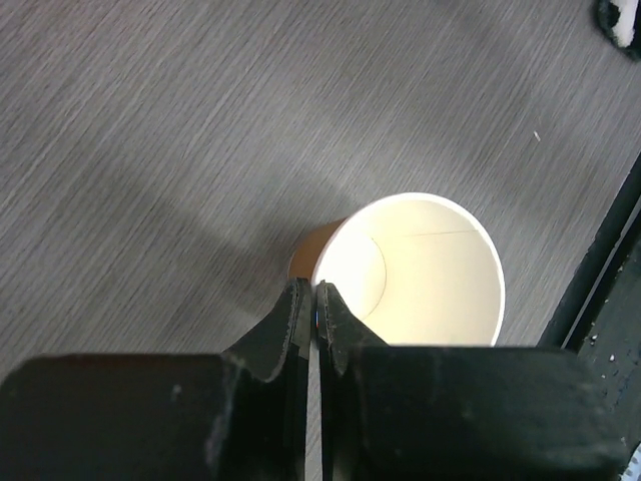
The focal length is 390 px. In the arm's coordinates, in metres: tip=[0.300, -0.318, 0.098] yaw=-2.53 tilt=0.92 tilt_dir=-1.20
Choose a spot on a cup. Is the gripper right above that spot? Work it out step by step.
Cup: at (413, 263)
Where the gripper would land: (270, 274)
Error right in the picture ~ 0.069 m
Error up in the picture ~ 0.008 m
Picture right, in the arm's axes = (cos(yaw), sin(yaw)) = (cos(-2.53), sin(-2.53)) = (-0.819, -0.574)
Picture up, in the arm's axes = (-sin(yaw), cos(yaw)) = (0.574, -0.819)
Move = error right * picture right + error up * picture up = 0.069 * (-0.819, -0.574) + 0.008 * (0.574, -0.819) = (-0.052, -0.046) m
Goal = tip + move = (0.300, -0.318) + (-0.052, -0.046) = (0.248, -0.364) m
Length of the move = sqrt((-0.052)**2 + (-0.046)**2) = 0.069 m
Lined up (within 0.02 m)? 0.069 >= 0.02, so no
